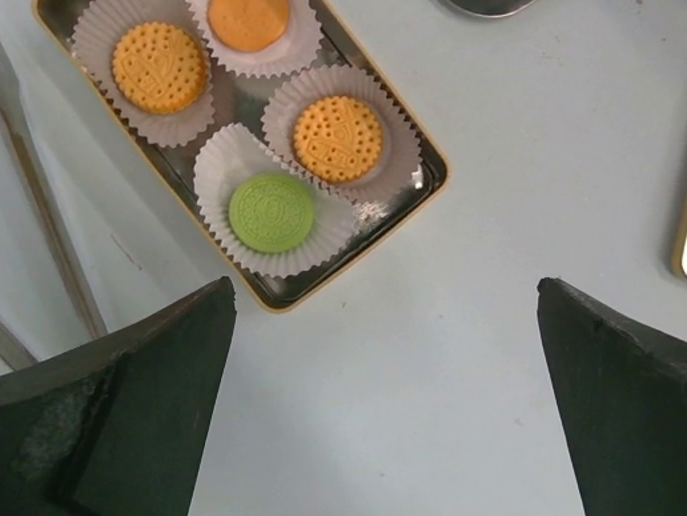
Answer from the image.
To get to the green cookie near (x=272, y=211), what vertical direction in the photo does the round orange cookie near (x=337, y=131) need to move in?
down
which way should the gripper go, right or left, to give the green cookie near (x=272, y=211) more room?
right
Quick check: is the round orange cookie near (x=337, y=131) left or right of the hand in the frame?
left
